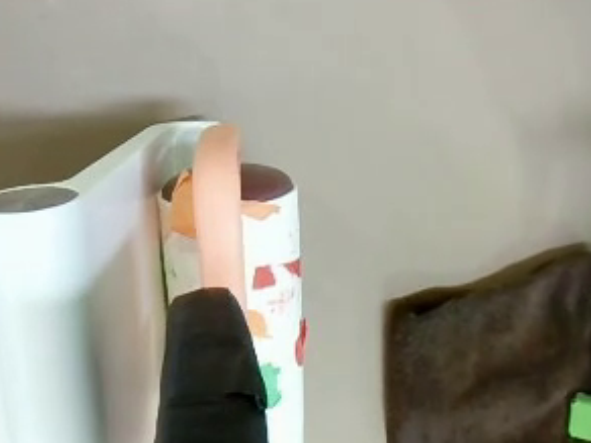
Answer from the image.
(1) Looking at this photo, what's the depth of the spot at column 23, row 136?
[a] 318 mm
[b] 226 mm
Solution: [b]
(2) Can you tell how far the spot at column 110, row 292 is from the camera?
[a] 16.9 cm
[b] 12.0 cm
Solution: [a]
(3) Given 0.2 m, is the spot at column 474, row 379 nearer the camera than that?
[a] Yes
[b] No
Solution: [b]
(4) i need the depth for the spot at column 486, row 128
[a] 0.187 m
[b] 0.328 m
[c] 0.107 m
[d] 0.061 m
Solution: [b]
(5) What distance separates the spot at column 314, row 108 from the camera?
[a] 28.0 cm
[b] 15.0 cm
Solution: [a]
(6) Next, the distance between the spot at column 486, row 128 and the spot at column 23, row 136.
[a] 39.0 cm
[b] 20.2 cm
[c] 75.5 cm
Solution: [b]
